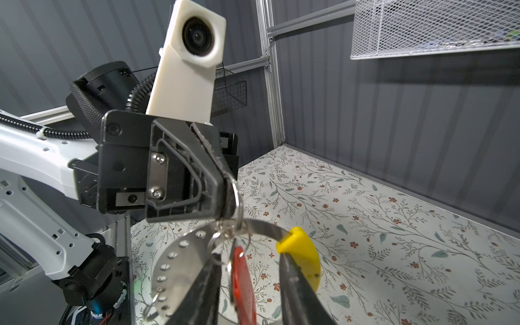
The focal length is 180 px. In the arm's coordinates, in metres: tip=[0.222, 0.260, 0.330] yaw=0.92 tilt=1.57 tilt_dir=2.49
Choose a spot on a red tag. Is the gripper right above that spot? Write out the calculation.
Red tag: pixel (246, 314)
Going straight down, the gripper lands at: (248, 262)
Offset right in the image ≈ -0.003 m
Offset up in the image ≈ -0.012 m
Image right, in the arm's axes = (cos(yaw), sin(yaw)) = (cos(0.92), sin(0.92)) = (0.606, 0.796)
Image up, in the arm's axes = (-sin(yaw), cos(yaw)) = (-0.796, 0.606)
Move = offset right × image right + offset up × image up = -0.003 × (0.606, 0.796) + (-0.012) × (-0.796, 0.606) = (0.008, -0.010) m
New position = tip + move = (0.222, 0.260) + (0.008, -0.010) = (0.230, 0.250) m
Length of the move = √(0.008² + (-0.010)²) = 0.013 m
Lined up (within 0.02 m)? 0.013 < 0.02, so yes
